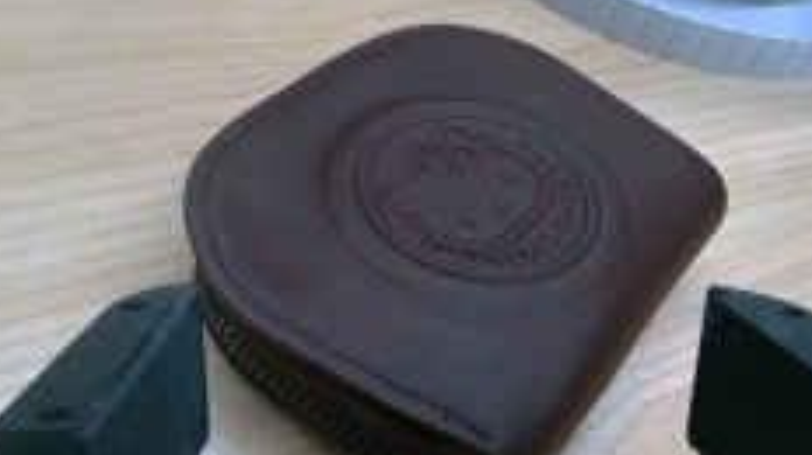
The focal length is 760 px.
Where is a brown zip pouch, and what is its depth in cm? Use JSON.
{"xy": [453, 218], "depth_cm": 14.5}
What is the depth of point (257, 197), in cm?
14.0
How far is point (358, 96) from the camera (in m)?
0.163
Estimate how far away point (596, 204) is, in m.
0.155
